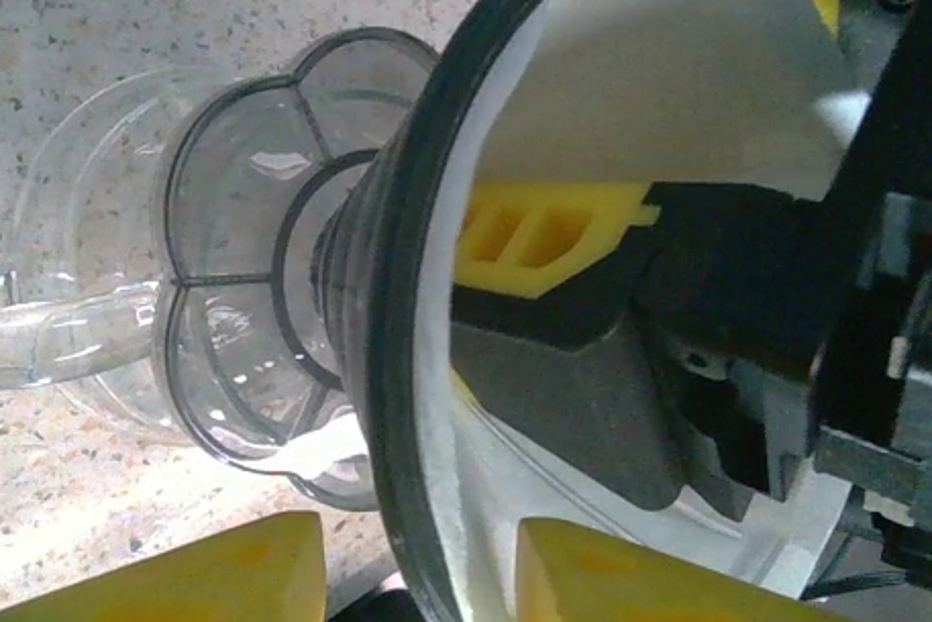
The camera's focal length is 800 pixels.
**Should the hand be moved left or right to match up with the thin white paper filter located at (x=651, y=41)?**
right

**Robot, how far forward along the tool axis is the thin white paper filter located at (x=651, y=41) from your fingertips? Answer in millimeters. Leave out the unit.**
37

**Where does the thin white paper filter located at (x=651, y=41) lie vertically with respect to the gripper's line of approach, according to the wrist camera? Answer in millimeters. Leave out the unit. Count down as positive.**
-52

